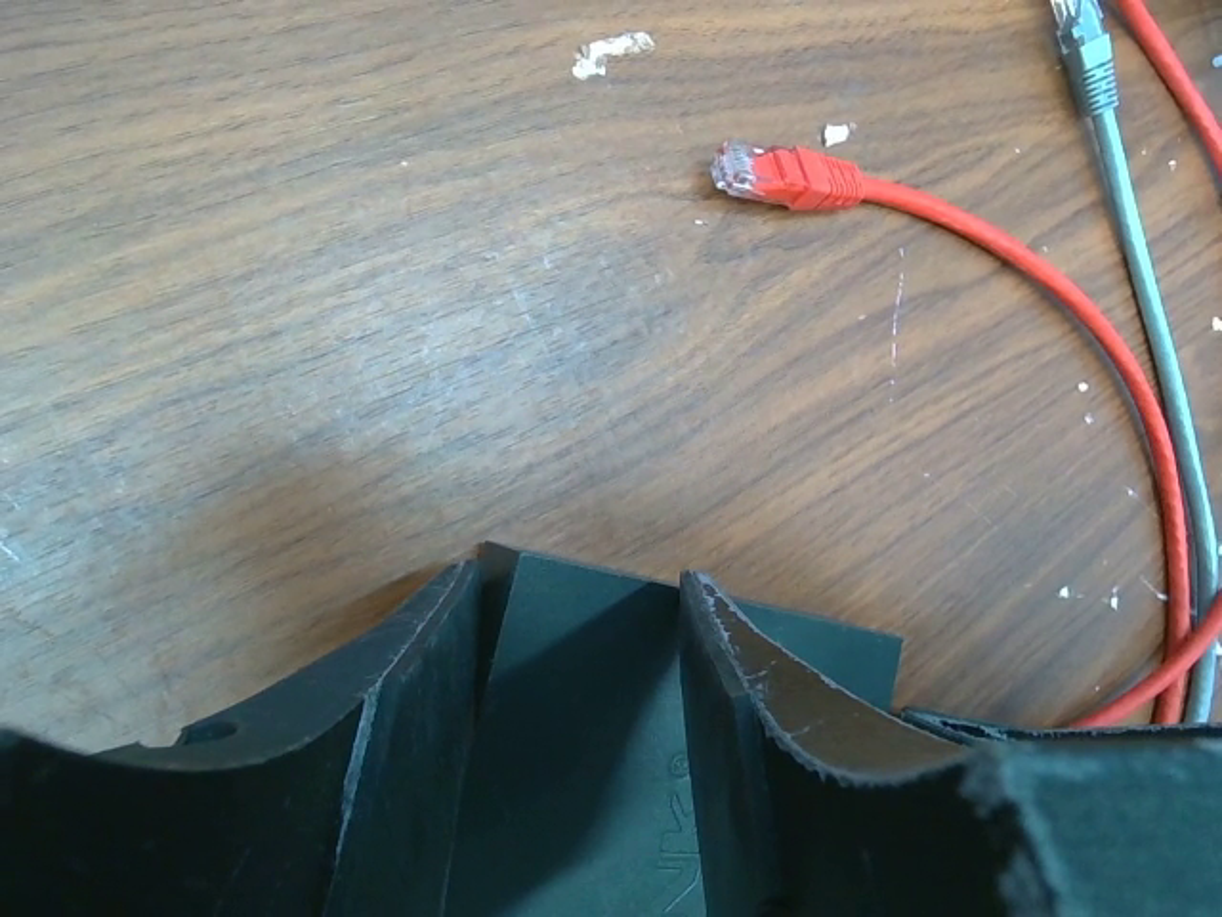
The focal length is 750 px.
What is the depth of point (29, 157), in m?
0.129
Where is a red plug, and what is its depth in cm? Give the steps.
Location: (795, 176)
Endpoints: (785, 204), (790, 147)
Span in pixels = √((790 − 785)² + (204 − 147)²) = 57 px
Actual span ≈ 1.4 cm
Distance from the camera = focal length × actual span ÷ span in pixels = 750 × 1.4 ÷ 57 = 18.4 cm
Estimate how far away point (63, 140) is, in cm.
13.1
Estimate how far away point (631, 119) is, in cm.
17.7
